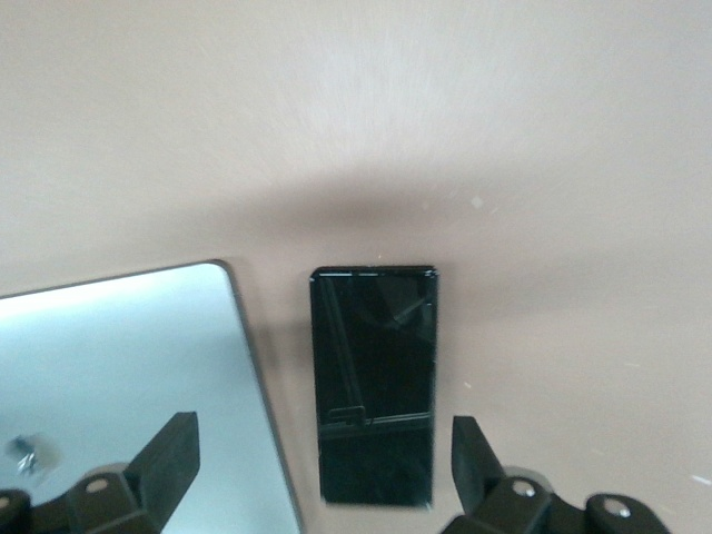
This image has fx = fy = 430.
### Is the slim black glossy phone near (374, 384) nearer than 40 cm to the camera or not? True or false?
True

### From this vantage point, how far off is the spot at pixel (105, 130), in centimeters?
22.9 cm

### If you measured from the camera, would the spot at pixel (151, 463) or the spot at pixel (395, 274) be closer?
The spot at pixel (151, 463)

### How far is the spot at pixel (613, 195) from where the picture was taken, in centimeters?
22.4 cm

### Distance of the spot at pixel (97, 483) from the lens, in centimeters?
10.6 cm

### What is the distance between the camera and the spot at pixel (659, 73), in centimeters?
20.8 cm

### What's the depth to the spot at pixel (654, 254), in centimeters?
23.1 cm

